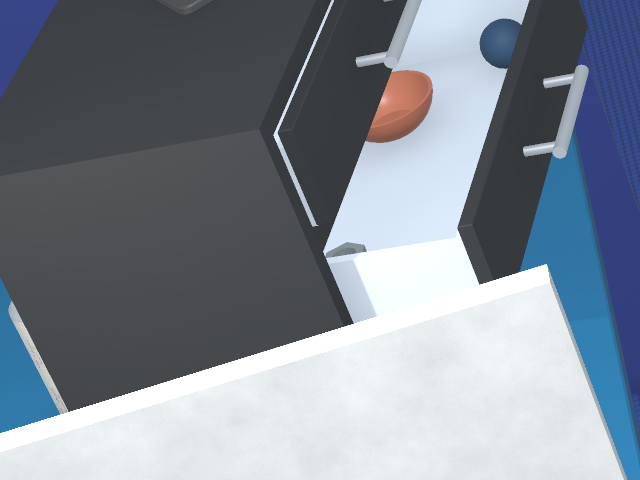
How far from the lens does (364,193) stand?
7.009ft

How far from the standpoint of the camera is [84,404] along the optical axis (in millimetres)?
2040

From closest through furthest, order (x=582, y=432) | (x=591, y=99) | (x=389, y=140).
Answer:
(x=582, y=432), (x=389, y=140), (x=591, y=99)

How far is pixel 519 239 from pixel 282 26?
242 mm

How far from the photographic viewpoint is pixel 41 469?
1.592 m

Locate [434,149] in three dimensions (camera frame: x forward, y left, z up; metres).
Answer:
(2.155, -0.095, 0.075)

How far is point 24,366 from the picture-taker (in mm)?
2349

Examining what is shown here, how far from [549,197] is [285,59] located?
43.5 centimetres

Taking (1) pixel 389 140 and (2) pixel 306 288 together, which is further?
(1) pixel 389 140

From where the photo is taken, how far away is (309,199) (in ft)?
6.234

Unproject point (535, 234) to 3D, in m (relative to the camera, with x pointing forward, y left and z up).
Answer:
(2.233, -0.186, 0.005)

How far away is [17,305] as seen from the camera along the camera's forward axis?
6.541 feet

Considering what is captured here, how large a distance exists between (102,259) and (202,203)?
0.339ft

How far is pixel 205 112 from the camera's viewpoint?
6.202 feet

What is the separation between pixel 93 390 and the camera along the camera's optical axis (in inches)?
79.88

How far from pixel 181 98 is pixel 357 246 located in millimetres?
208

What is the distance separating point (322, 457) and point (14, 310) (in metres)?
0.654

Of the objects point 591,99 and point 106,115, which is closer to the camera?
point 106,115

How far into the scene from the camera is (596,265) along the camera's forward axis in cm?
216.2

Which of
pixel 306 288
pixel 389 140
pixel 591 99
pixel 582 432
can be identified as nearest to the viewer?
pixel 582 432

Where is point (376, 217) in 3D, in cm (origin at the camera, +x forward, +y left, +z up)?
(209.9, -4.6, 1.8)

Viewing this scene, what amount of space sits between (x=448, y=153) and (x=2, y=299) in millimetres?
534
